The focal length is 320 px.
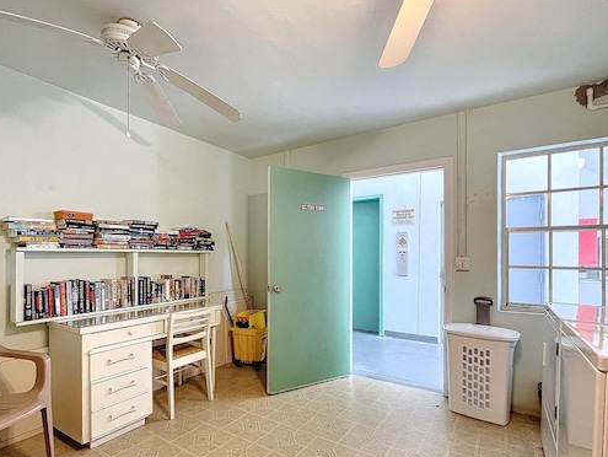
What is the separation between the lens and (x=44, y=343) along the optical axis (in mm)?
2144

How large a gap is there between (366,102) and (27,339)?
2995 millimetres

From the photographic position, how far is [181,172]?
329 cm

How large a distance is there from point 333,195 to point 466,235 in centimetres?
126

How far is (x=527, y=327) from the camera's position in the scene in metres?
2.47

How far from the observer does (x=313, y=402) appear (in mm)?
2584

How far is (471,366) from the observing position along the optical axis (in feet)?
7.73

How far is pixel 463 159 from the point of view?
9.17 feet

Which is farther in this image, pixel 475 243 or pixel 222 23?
pixel 475 243

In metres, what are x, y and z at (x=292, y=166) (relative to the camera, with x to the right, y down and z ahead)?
(-0.14, -0.71, 3.80)

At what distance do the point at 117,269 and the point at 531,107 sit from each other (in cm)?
354

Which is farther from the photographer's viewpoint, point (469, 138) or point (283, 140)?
point (283, 140)

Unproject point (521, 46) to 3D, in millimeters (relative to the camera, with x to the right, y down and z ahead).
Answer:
(1221, -1016, 1921)

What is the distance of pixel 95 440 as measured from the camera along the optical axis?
1916 mm

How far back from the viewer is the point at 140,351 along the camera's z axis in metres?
2.19

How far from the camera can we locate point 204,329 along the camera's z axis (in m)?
2.64

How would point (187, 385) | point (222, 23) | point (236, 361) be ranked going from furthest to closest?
1. point (236, 361)
2. point (187, 385)
3. point (222, 23)

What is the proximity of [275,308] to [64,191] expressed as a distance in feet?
6.19

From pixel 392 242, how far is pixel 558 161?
2405 mm

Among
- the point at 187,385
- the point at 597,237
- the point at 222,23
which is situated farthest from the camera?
the point at 187,385

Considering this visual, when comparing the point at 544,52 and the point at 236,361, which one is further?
the point at 236,361

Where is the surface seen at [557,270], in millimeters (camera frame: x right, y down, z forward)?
(1976, 344, 2533)

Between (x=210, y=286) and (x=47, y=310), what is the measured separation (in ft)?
5.18
